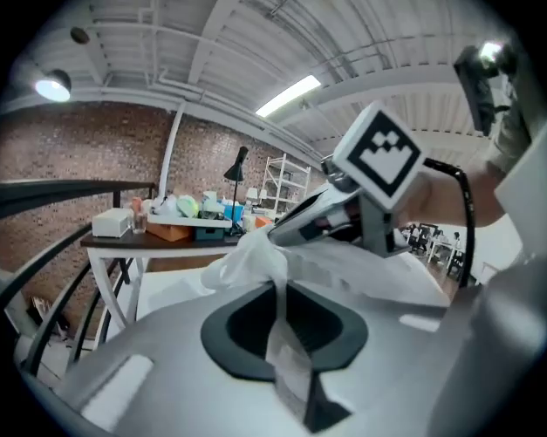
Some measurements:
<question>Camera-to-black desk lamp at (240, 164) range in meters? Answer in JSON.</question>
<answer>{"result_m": 0.72}</answer>
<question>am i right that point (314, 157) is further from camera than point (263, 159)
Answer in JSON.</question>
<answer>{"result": true}</answer>
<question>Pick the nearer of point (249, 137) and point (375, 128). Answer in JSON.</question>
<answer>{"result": "point (375, 128)"}</answer>
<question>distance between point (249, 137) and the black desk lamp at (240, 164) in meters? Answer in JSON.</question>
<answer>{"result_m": 2.58}</answer>
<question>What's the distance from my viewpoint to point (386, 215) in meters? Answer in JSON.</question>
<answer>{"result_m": 0.10}</answer>
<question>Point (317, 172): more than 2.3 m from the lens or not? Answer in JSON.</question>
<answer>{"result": true}</answer>
